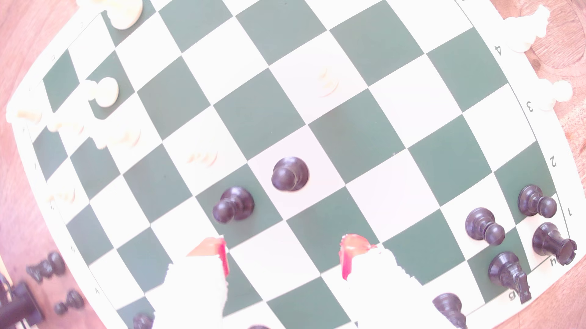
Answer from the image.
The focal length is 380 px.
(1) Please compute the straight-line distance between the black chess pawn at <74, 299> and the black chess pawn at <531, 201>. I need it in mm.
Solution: Best guess: 320 millimetres.
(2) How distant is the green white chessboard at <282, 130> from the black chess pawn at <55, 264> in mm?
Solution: Around 205 millimetres.
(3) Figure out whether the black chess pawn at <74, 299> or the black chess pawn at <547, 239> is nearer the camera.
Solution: Should be the black chess pawn at <547, 239>.
